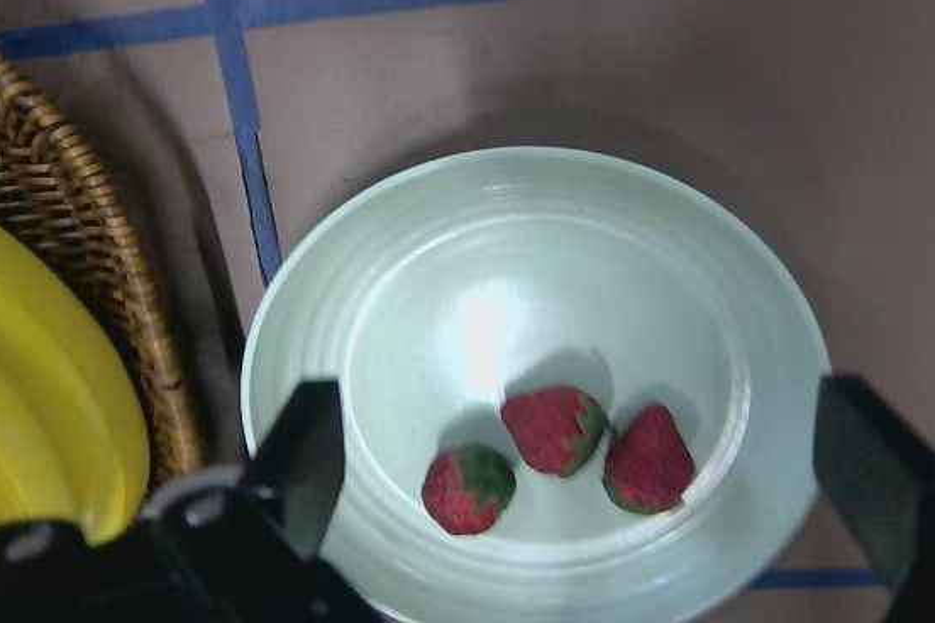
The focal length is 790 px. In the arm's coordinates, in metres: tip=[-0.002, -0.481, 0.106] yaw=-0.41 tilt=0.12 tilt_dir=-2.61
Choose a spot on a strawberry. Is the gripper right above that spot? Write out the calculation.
Strawberry: pixel (558, 424)
Spot straight below the gripper: (583, 237)
Gap right in the image ~ -0.009 m
Gap up in the image ~ -0.063 m
Image right, in the arm's axes = (cos(yaw), sin(yaw)) = (cos(-0.41), sin(-0.41)) = (0.917, -0.399)
Image up, in the arm's axes = (-sin(yaw), cos(yaw)) = (0.399, 0.917)
Move = gap right * image right + gap up * image up = -0.009 * (0.917, -0.399) + (-0.063) * (0.399, 0.917) = (-0.033, -0.054) m
Target = tip + move = (-0.002, -0.481) + (-0.033, -0.054) = (-0.035, -0.535) m
Length of the move = sqrt((-0.033)**2 + (-0.054)**2) = 0.063 m
Lined up (within 0.02 m)? 0.063 >= 0.02, so no
